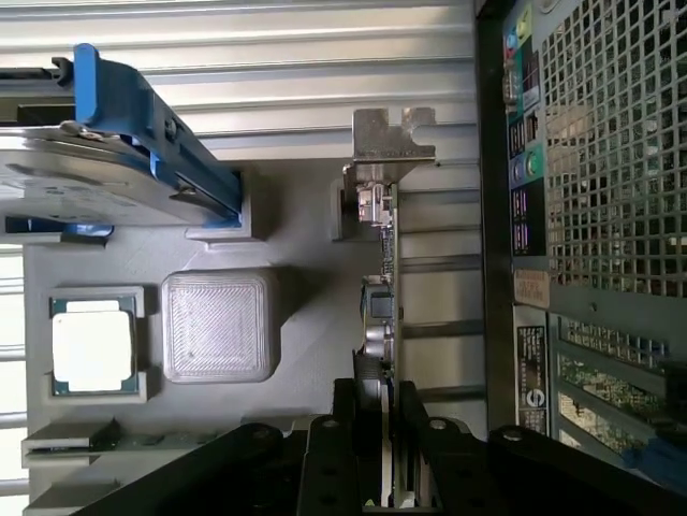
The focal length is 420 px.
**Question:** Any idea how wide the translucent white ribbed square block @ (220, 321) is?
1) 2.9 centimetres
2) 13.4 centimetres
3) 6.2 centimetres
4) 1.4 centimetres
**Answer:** 1) 2.9 centimetres

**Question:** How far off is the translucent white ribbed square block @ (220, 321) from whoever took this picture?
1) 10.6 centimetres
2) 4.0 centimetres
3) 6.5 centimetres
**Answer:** 1) 10.6 centimetres

